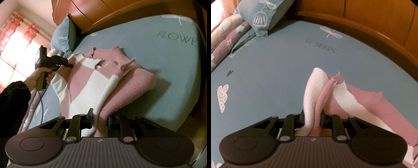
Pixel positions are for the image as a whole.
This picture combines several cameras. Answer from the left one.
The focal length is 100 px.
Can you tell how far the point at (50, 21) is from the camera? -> 58.9 in
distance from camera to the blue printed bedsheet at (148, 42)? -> 6.1 in
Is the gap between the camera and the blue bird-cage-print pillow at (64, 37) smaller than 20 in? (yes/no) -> no
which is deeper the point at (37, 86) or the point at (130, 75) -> the point at (37, 86)
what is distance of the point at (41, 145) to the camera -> 1.8 in
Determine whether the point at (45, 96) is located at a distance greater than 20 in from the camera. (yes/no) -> yes
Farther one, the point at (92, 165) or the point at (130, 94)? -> the point at (130, 94)
